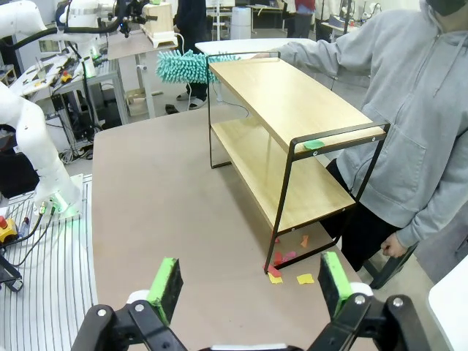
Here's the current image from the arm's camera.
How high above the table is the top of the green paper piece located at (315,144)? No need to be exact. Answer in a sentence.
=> It reaches 0.35 meters.
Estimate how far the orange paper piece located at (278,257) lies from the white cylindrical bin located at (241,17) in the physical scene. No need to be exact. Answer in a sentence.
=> The distance is about 4.68 meters.
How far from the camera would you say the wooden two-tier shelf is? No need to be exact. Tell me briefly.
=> 0.41 meters from the camera.
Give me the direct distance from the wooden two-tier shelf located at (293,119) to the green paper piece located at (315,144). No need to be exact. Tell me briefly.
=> Estimated: 0.08 meters.
